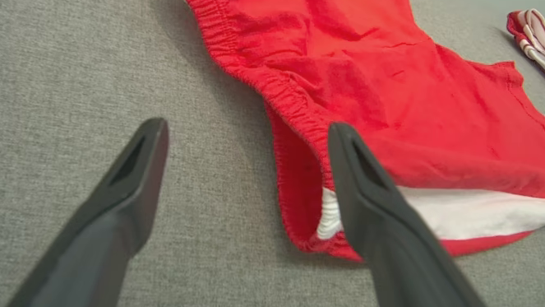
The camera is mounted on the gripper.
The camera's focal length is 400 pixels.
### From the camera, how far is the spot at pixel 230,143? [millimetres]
About 199 millimetres from the camera.

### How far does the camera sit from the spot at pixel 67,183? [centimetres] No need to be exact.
I'd say 15 centimetres.

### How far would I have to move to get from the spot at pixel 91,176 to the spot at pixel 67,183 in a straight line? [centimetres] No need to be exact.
About 1 centimetre apart.

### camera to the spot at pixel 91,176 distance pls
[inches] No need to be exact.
The depth is 6 inches.

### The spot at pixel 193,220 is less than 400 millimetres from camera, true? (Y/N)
Y

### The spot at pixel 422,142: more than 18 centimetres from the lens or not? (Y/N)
Y

